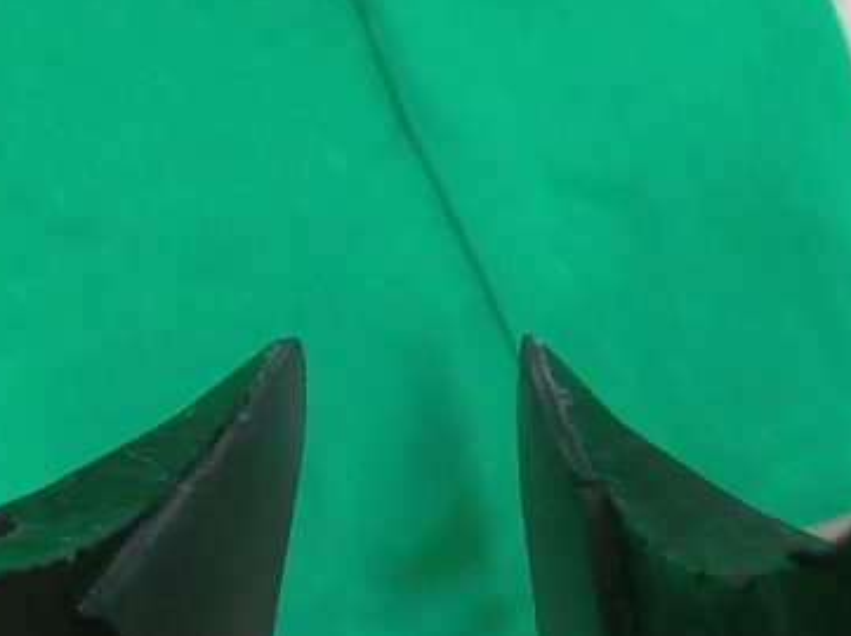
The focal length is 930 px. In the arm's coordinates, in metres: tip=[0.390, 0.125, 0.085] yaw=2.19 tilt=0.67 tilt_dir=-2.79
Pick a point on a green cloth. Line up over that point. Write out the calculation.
Green cloth: at (130, 36)
Where the gripper would land: (359, 261)
Error right in the picture ≈ -0.047 m
Error up in the picture ≈ 0.052 m
Picture right, in the arm's axes = (cos(yaw), sin(yaw)) = (cos(2.19), sin(2.19)) = (-0.580, 0.814)
Picture up, in the arm's axes = (-sin(yaw), cos(yaw)) = (-0.814, -0.580)
Move = error right × picture right + error up × picture up = -0.047 × (-0.580, 0.814) + 0.052 × (-0.814, -0.580) = (-0.015, -0.068) m
New position = tip + move = (0.390, 0.125) + (-0.015, -0.068) = (0.375, 0.057) m
Distance to move = √((-0.015)² + (-0.068)²) = 0.070 m
Lined up before moving (within 0.02 m)? 0.070 ≥ 0.02, so no
